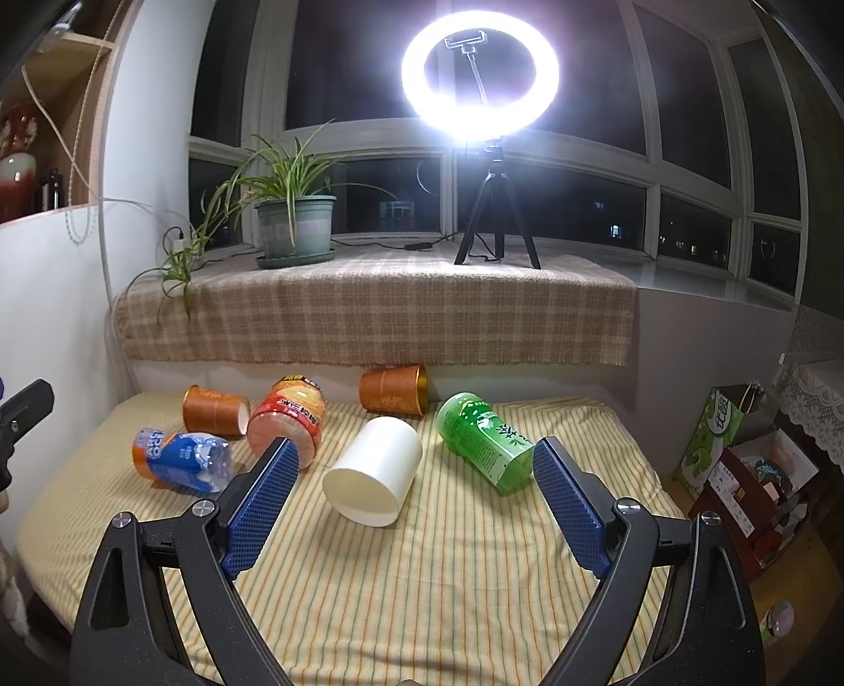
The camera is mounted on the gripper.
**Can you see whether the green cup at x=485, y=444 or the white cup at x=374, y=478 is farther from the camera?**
The green cup.

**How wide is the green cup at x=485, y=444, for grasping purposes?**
5.9cm.

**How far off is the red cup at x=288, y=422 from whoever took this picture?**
32.0cm.

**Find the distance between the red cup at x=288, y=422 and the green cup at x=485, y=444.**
20.8cm.

